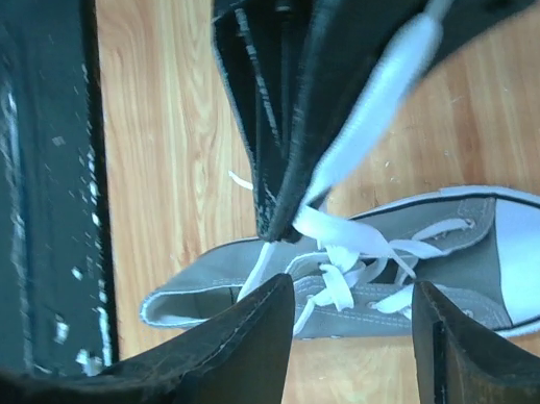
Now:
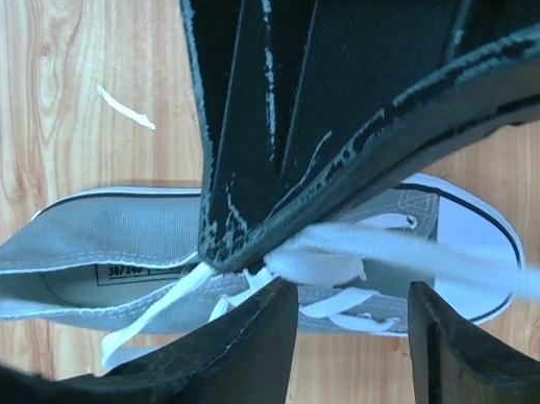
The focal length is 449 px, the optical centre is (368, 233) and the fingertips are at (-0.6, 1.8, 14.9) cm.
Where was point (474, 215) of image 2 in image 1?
[537, 210]
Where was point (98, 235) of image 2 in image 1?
[227, 268]
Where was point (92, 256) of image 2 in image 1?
[222, 282]
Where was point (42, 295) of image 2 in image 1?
[192, 312]
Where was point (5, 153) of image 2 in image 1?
[177, 230]
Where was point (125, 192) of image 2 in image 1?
[245, 239]
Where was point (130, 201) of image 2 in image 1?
[248, 244]
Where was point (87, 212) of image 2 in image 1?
[221, 255]
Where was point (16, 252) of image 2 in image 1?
[176, 282]
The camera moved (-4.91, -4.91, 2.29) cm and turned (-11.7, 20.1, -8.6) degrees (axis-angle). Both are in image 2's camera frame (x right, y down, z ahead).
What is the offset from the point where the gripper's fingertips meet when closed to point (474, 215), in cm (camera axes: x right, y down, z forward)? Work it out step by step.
Match in image 1: (537, 210)
Lens distortion: small
With the camera's turn undone = (537, 210) rotated by (11.7, -20.1, 8.6) degrees = (383, 133)
Disparity in x = 383 - 474 = -91 px
Pixels from centre = 383 - 368 = 15 px
Depth = (focal length · move right - pixels from centre · move ahead) / disparity = (449 · (-4.91) - 15 · 2.29) / (-91) = (-2204.59 - 34.35) / (-91) = -2238.94 / (-91) = 24.6 cm
Right of the camera = (x - centre x) · depth / focal length = (474 - 368) · 24.6 / 449 = 5.8 cm
Down from the camera = (y - centre y) · depth / focal length = (215 - 233) · 24.6 / 449 = -1.0 cm
From the fingertips = (right, down, depth) - fingertips = (5.8, -1.0, 24.6) - (-0.6, 1.8, 14.9) = (6.4, -2.8, 9.7) cm
Between the fingers? no
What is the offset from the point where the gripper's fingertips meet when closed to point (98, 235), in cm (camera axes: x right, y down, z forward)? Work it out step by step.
Match in image 1: (227, 268)
Lens distortion: small
With the camera's turn undone = (227, 268) rotated by (11.7, -20.1, 8.6) degrees = (23, 133)
Disparity in y = 133 - 235 = -102 px
Pixels from centre = 133 - 233 = -100 px
Depth = (focal length · move down - pixels from centre · move ahead) / disparity = (449 · (-4.91) - (-100) · 2.29) / (-102) = (-2204.59 - (-229)) / (-102) = -1975.59 / (-102) = 19.4 cm
Right of the camera = (x - centre x) · depth / focal length = (98 - 368) · 19.4 / 449 = -11.7 cm
Down from the camera = (y - centre y) · depth / focal length = (235 - 233) · 19.4 / 449 = 0.1 cm
From the fingertips = (right, down, depth) - fingertips = (-11.7, 0.1, 19.4) - (-0.6, 1.8, 14.9) = (-11.1, -1.7, 4.5) cm
Between the fingers? no
